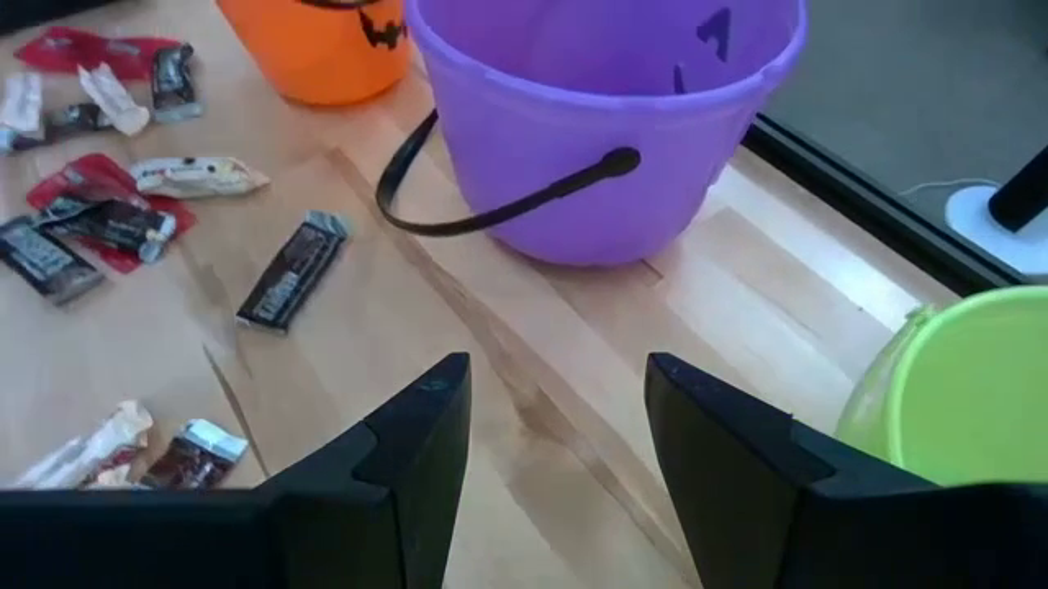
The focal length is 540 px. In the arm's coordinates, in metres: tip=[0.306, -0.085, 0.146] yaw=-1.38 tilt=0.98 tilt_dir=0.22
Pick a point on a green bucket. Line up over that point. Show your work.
Green bucket: pixel (944, 416)
Going straight down, the gripper lands at: (556, 536)
Gap right in the picture: about 0.155 m
Gap up in the picture: about 0.034 m
Picture right, in the arm's axes = (cos(yaw), sin(yaw)) = (cos(-1.38), sin(-1.38)) = (0.190, -0.982)
Picture up, in the arm's axes = (-sin(yaw), cos(yaw)) = (0.982, 0.190)
Move = gap right * picture right + gap up * picture up = 0.155 * (0.190, -0.982) + 0.034 * (0.982, 0.190) = (0.063, -0.146) m
Target = tip + move = (0.306, -0.085) + (0.063, -0.146) = (0.369, -0.231) m
Length of the move = sqrt(0.063^2 + (-0.146)^2) = 0.159 m
Lined up before the move (within 0.02 m)? 0.159 >= 0.02, so no
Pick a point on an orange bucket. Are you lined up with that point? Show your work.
Orange bucket: pixel (325, 46)
Going straight down, the gripper lands at: (556, 536)
Gap right in the picture: about -0.144 m
Gap up in the picture: about 0.284 m
Picture right, in the arm's axes = (cos(yaw), sin(yaw)) = (cos(-1.38), sin(-1.38)) = (0.190, -0.982)
Picture up, in the arm's axes = (-sin(yaw), cos(yaw)) = (0.982, 0.190)
Move = gap right * picture right + gap up * picture up = -0.144 * (0.190, -0.982) + 0.284 * (0.982, 0.190) = (0.252, 0.195) m
Target = tip + move = (0.306, -0.085) + (0.252, 0.195) = (0.558, 0.110) m
Length of the move = sqrt(0.252^2 + 0.195^2) = 0.319 m
Lined up (within 0.02 m)? 0.319 >= 0.02, so no
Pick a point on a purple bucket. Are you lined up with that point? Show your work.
Purple bucket: pixel (565, 66)
Going straight down, the gripper lands at: (556, 536)
Gap right in the picture: about 0.014 m
Gap up in the picture: about 0.274 m
Picture right, in the arm's axes = (cos(yaw), sin(yaw)) = (cos(-1.38), sin(-1.38)) = (0.190, -0.982)
Picture up, in the arm's axes = (-sin(yaw), cos(yaw)) = (0.982, 0.190)
Move = gap right * picture right + gap up * picture up = 0.014 * (0.190, -0.982) + 0.274 * (0.982, 0.190) = (0.272, 0.038) m
Target = tip + move = (0.306, -0.085) + (0.272, 0.038) = (0.578, -0.047) m
Length of the move = sqrt(0.272^2 + 0.038^2) = 0.275 m
Lined up (within 0.02 m)? 0.275 >= 0.02, so no
